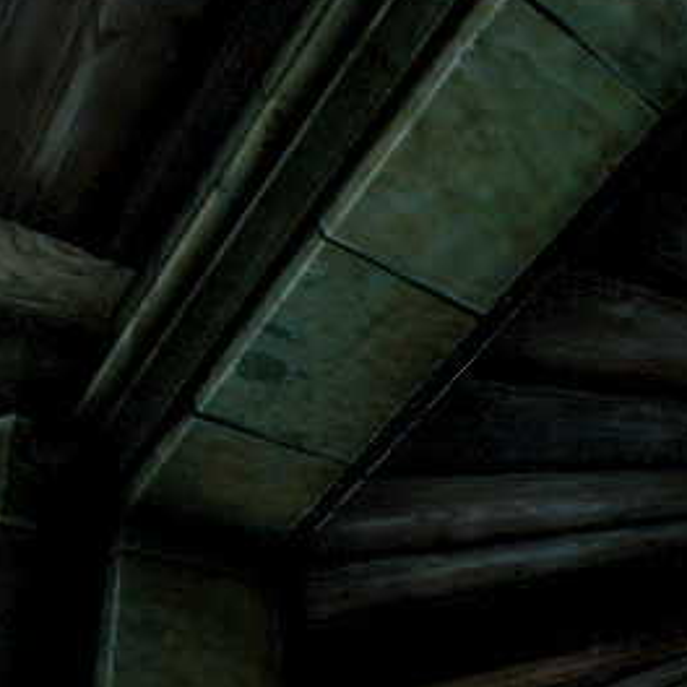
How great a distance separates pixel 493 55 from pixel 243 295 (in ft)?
2.11

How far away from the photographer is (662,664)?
4.02 m

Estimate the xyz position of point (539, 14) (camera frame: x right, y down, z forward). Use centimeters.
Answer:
(31, -51, 127)

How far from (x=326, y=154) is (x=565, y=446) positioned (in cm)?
166

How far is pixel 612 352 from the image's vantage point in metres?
2.52

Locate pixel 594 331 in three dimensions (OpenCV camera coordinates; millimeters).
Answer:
(780, -36, 2452)

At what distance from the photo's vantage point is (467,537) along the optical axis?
3069mm

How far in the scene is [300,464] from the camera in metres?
1.88

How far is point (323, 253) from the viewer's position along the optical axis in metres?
1.52

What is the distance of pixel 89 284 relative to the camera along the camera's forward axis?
2317mm

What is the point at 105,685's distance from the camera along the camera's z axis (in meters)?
1.62

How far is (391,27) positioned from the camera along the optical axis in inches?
54.8

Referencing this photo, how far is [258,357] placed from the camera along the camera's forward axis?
1667 mm

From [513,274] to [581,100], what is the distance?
1.19 ft

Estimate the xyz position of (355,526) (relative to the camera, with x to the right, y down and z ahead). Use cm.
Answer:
(7, 65, 295)

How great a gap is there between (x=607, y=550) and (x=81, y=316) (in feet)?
7.22
